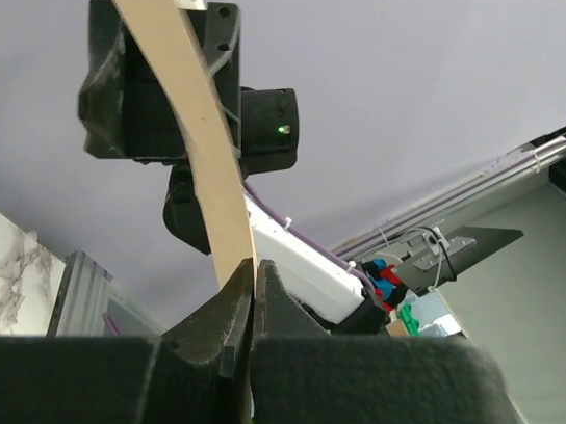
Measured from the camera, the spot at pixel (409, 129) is 0.724m away.
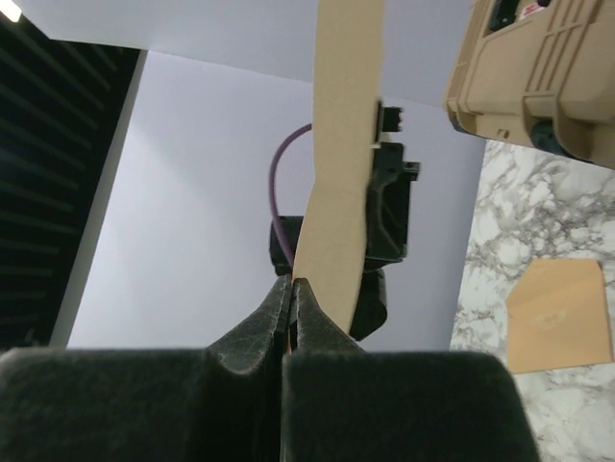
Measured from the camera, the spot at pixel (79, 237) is 2.778m away.
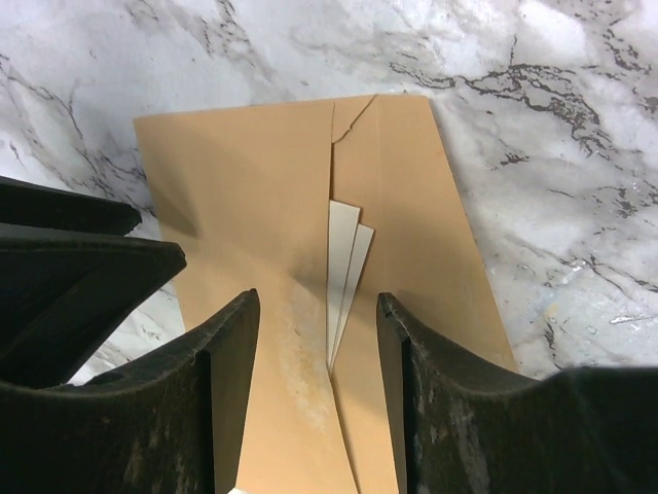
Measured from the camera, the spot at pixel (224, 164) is 0.164m away.
